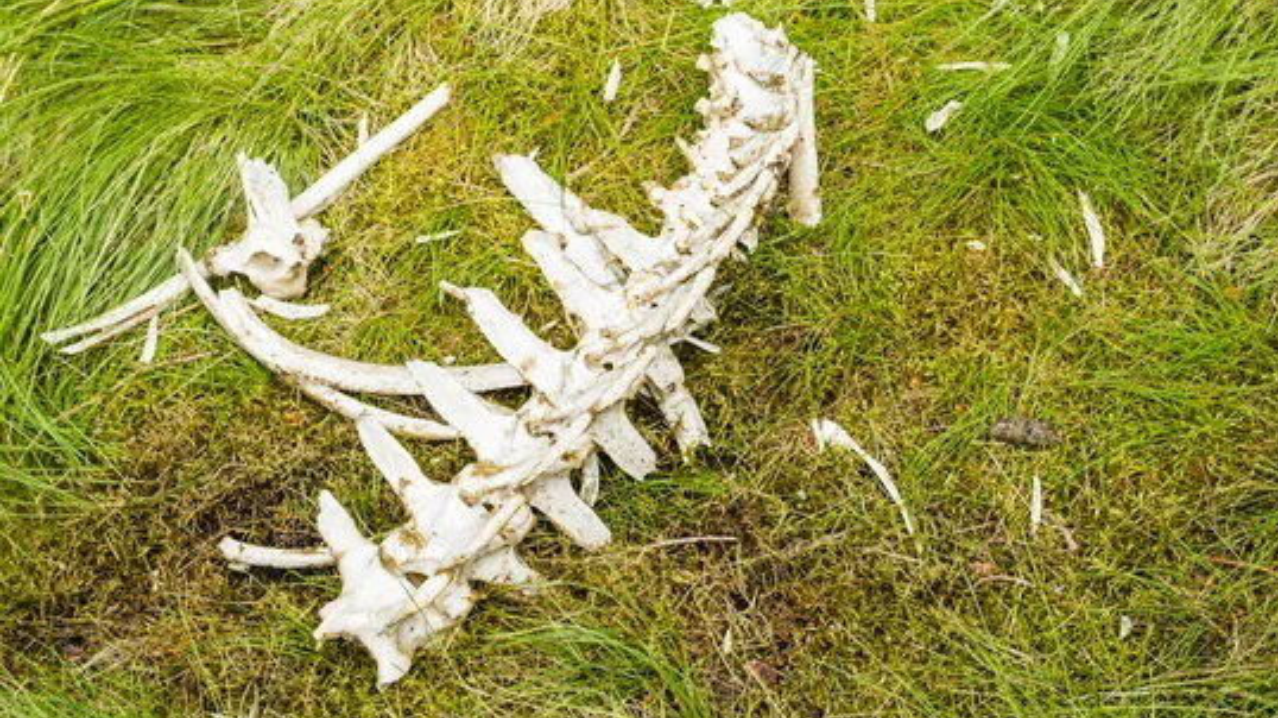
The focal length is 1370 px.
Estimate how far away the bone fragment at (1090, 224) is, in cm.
251.2
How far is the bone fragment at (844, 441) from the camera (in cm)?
241.4
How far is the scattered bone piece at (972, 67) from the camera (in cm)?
259.8
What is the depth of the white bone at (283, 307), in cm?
254.1
